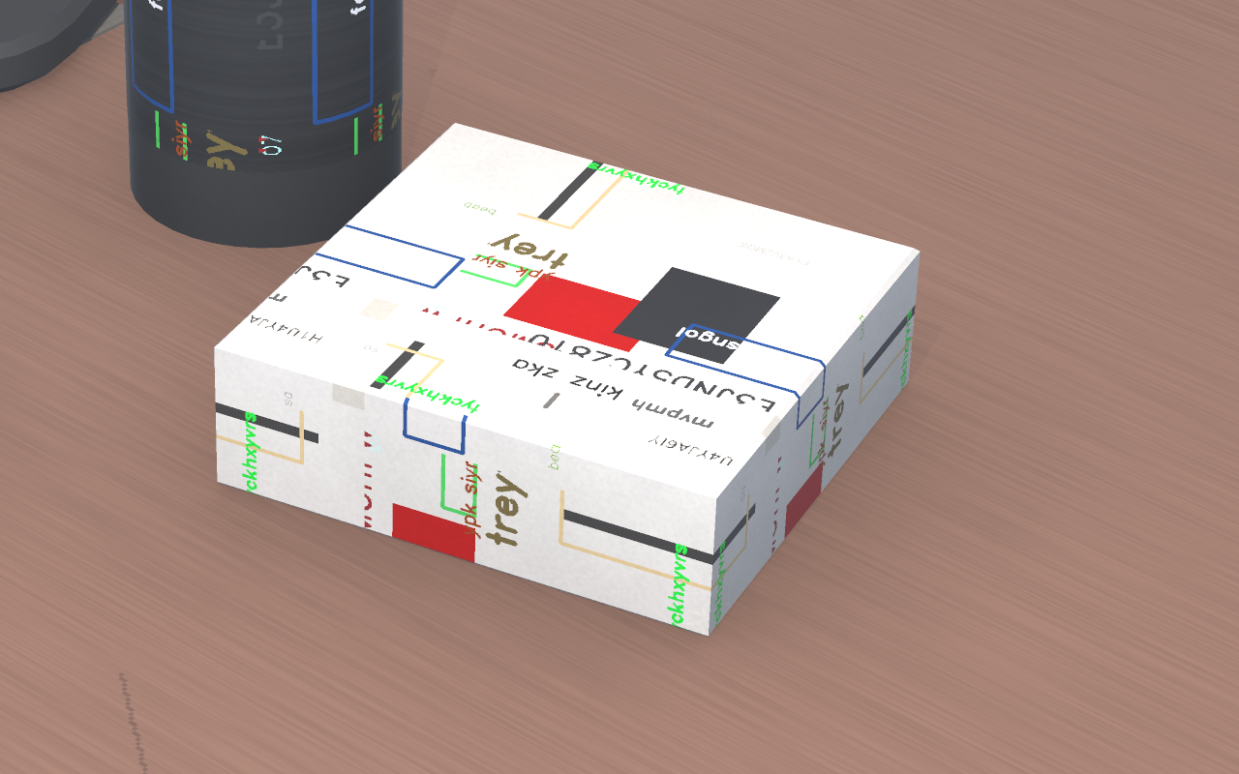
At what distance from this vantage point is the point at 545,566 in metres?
0.608

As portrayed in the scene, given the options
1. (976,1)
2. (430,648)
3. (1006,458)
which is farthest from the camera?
(976,1)

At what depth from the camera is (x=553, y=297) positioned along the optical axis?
63.0cm

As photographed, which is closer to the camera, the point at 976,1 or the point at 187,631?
the point at 187,631

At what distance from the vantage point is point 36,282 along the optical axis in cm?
67.8

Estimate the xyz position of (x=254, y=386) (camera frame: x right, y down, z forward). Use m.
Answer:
(-0.055, 0.000, 0.617)

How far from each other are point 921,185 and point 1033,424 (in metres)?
0.076

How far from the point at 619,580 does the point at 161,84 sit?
0.134 meters

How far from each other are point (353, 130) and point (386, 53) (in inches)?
0.55

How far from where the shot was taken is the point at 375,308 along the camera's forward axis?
0.626 meters

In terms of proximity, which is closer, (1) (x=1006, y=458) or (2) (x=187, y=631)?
(2) (x=187, y=631)

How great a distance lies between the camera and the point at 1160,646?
23.79 inches

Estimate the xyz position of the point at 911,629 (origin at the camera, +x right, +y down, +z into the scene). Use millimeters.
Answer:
(44, 36, 606)

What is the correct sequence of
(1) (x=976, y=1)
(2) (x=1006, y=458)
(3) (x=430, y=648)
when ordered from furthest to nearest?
(1) (x=976, y=1), (2) (x=1006, y=458), (3) (x=430, y=648)

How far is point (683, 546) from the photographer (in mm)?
594

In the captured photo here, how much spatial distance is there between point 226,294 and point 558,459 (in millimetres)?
101

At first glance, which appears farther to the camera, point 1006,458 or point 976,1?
point 976,1

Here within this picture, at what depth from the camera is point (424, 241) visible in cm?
64.3

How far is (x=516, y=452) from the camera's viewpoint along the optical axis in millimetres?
600

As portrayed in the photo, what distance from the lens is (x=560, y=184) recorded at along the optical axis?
659 millimetres

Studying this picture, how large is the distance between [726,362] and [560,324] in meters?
0.027

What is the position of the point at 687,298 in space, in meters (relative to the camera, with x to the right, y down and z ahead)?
(0.011, -0.014, 0.631)

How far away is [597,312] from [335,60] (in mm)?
77
